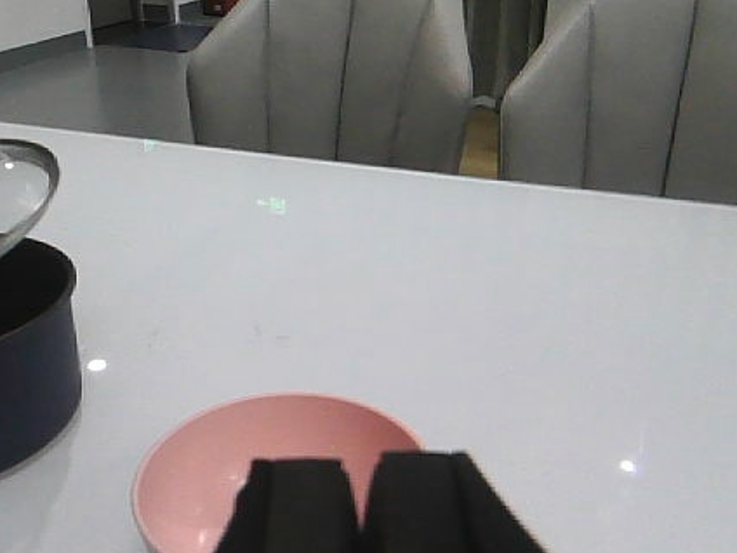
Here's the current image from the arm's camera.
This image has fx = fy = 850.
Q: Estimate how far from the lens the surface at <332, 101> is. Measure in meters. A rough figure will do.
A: 1.47 m
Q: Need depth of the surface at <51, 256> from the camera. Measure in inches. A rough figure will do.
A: 21 in
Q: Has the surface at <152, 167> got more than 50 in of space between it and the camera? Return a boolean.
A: false
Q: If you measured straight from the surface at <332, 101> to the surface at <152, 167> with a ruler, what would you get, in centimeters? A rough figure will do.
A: 57 cm
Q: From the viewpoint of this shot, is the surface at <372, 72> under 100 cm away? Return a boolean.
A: false
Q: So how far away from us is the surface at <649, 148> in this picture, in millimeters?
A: 1295 mm
